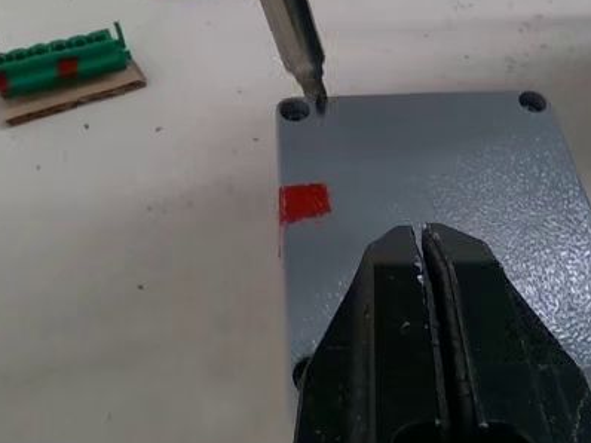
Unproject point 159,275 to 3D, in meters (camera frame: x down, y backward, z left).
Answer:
(0.016, -0.185, 0.041)

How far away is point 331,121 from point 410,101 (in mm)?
22

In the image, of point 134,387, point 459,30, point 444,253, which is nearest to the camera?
point 444,253

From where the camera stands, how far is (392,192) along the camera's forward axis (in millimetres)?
131

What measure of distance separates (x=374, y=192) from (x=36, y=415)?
0.350 ft

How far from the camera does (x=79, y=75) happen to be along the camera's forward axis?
0.747 feet

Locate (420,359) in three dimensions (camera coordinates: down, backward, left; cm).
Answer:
(1.5, -6.3, -1.4)

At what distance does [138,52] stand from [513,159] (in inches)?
6.68

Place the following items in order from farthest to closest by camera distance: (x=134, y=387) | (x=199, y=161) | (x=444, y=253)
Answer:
1. (x=199, y=161)
2. (x=134, y=387)
3. (x=444, y=253)

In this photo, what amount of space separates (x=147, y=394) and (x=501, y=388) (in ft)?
0.408

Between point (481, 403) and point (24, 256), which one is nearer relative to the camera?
point (481, 403)

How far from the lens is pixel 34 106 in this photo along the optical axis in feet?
0.740

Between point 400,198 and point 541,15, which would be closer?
point 400,198

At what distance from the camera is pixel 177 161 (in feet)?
0.698

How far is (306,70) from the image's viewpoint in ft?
0.427

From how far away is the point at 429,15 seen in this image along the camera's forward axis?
10.15 inches

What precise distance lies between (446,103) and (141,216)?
0.107m

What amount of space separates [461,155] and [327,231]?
0.120 feet

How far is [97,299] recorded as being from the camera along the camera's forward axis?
0.181 metres

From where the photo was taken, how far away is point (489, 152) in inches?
5.32

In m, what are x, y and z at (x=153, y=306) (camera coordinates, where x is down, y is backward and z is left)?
(0.025, -0.179, 0.041)

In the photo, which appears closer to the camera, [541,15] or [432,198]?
[432,198]

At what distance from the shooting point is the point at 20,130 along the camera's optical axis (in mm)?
223
